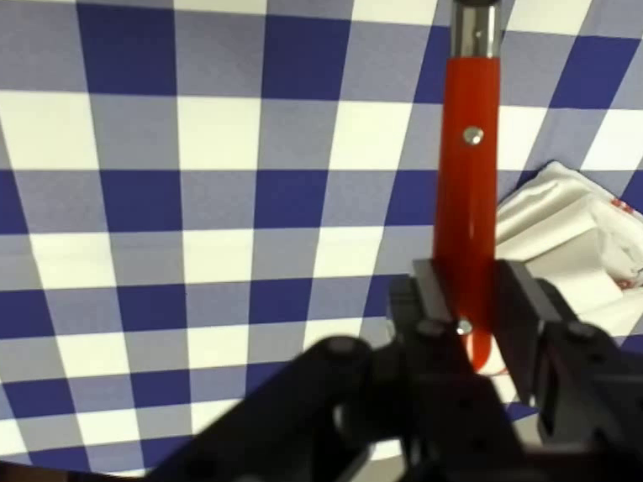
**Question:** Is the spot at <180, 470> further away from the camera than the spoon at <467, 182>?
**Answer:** No

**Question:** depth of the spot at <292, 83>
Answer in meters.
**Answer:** 0.310 meters

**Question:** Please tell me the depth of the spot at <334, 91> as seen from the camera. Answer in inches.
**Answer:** 12.5 inches

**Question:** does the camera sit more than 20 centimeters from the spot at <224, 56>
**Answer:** Yes

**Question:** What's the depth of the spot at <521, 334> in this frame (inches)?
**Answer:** 5.5 inches

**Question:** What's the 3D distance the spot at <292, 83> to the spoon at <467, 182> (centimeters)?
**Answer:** 17.4 centimeters

